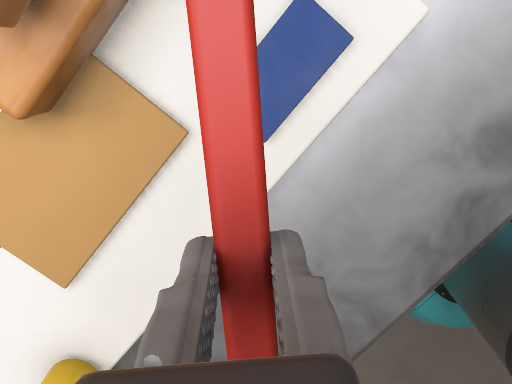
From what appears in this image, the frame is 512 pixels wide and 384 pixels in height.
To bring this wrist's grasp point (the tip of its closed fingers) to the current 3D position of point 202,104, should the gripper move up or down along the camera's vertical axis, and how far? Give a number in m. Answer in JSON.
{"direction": "up", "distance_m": 0.051}

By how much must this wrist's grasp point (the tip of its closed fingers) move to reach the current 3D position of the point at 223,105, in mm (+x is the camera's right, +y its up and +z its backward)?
(-6, 50, 32)

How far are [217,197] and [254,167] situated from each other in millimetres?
16

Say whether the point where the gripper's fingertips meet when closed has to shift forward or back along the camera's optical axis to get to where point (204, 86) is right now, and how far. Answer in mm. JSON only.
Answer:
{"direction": "back", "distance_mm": 34}

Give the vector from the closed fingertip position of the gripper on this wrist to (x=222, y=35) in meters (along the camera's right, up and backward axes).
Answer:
(-0.005, 0.070, 0.039)

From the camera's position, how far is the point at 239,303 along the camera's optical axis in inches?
6.19

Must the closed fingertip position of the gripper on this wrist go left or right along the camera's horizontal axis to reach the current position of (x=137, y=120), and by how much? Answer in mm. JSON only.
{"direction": "left", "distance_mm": 85}

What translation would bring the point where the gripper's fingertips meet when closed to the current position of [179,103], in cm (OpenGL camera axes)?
(-5.4, 9.1, -16.5)

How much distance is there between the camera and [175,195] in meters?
0.355

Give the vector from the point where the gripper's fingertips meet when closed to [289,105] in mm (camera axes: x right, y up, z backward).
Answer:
(29, 88, -159)

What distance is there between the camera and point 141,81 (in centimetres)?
32.7

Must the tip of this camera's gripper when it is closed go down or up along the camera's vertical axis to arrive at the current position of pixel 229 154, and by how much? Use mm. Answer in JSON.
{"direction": "up", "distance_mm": 35}

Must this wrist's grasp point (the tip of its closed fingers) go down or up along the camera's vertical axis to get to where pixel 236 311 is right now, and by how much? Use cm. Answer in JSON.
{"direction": "down", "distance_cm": 2.0}

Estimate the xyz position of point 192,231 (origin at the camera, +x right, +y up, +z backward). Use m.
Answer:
(-0.053, -0.033, -0.365)

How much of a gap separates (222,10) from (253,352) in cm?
12.0

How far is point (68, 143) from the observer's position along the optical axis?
0.337 m

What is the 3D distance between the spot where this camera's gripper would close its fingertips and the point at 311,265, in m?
0.230

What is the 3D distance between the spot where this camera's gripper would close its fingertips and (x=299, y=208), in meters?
0.207

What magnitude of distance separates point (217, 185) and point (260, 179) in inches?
0.56

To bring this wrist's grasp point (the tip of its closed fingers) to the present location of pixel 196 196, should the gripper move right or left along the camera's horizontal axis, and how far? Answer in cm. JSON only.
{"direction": "left", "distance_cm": 4.4}
